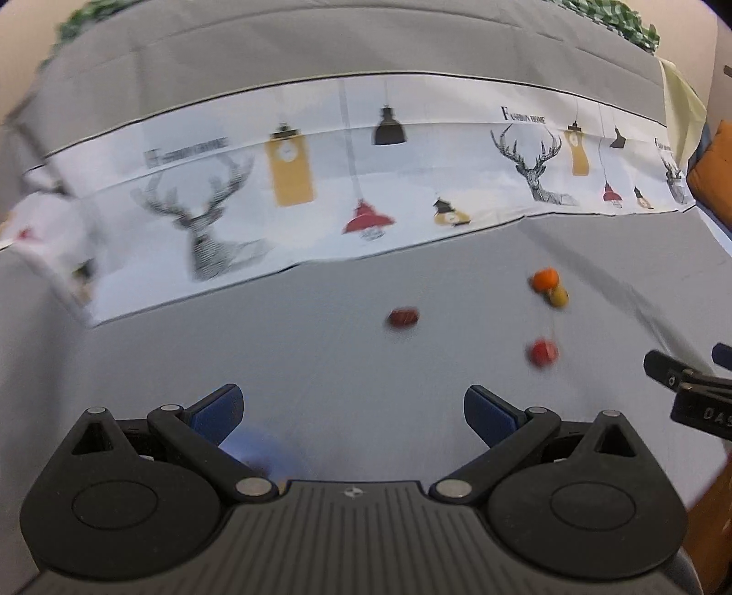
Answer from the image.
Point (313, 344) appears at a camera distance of 372 millimeters.
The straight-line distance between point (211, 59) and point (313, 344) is 447 millimeters.
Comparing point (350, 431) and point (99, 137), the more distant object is point (99, 137).
